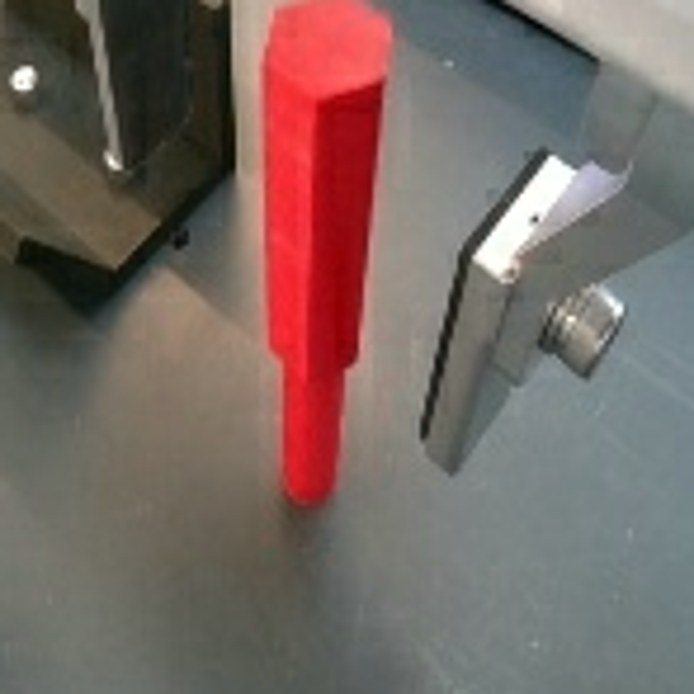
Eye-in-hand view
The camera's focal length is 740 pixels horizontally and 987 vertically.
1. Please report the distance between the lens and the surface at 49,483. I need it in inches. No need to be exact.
8 inches
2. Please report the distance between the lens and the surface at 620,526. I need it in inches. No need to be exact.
8 inches
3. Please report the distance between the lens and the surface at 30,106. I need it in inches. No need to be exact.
10 inches
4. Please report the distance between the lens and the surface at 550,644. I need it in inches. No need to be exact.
7 inches
